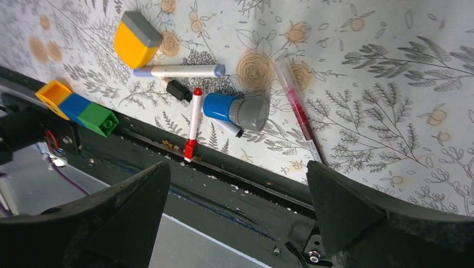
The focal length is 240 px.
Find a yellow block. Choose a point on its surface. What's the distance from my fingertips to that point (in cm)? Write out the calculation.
Where the fingertips would meet: at (237, 166), depth ≈ 14.9 cm
Yellow block: at (135, 54), depth ≈ 26.9 cm
Forward = object depth - fingertip depth = 26.9 - 14.9 = 12.0 cm
Right of the fingertips ≈ -11.5 cm
Down from the fingertips ≈ -11.0 cm
Distance = √(forward² + right² + down²) = √(12.0² + (-11.5)² + (-11.0)²) = 19.9 cm
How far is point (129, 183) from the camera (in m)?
0.102
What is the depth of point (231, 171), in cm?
32.1
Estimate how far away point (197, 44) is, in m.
0.257
